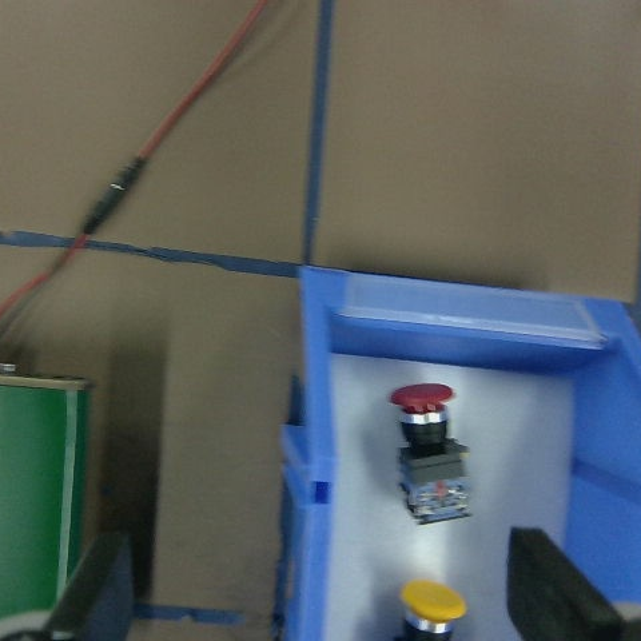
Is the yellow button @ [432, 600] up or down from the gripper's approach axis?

Go down.

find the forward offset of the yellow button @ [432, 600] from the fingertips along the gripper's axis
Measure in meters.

0.206 m or so.

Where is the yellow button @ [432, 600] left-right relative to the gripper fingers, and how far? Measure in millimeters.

Should be 87 mm right.

